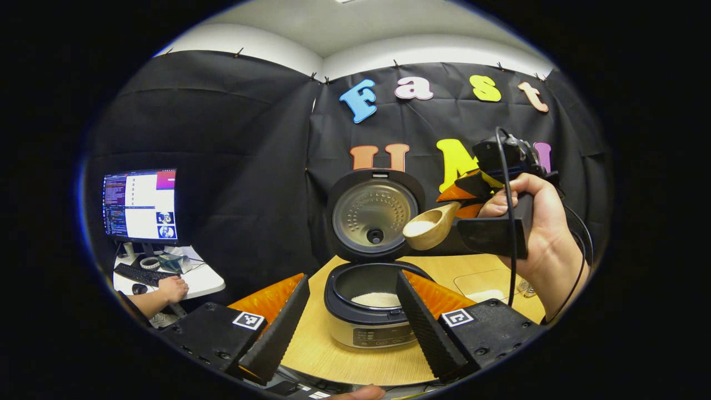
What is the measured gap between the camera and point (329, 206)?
353 mm

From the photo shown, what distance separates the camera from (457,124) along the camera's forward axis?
0.67 meters

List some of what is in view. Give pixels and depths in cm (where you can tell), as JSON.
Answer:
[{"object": "small white side desk", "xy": [189, 280]}, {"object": "round silver-and-black rice cooker", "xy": [372, 311], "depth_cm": 21.2}, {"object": "lit computer monitor", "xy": [140, 204]}, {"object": "pale wooden bench", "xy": [355, 364]}, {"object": "pale wooden spoon", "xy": [427, 228]}]

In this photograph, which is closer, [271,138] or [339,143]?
[271,138]

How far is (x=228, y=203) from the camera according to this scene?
26.81 inches

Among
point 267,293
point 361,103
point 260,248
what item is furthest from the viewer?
point 361,103

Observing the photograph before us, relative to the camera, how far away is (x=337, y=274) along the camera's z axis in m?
0.32

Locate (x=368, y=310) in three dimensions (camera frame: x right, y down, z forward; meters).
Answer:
(0.021, 0.184, 0.214)

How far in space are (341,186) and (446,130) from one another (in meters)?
0.70

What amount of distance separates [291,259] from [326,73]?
1526mm

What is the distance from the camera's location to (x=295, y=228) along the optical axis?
3.120ft

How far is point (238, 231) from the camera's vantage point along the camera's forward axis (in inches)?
28.07

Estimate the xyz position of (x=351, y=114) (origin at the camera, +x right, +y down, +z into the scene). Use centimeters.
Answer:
(-1.5, -59.6, 94.1)

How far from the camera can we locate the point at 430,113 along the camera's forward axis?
735 mm

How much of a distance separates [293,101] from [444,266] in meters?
1.29

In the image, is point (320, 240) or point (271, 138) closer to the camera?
point (271, 138)

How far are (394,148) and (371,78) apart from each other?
60.4 centimetres

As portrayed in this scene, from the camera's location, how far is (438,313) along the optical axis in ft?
0.24
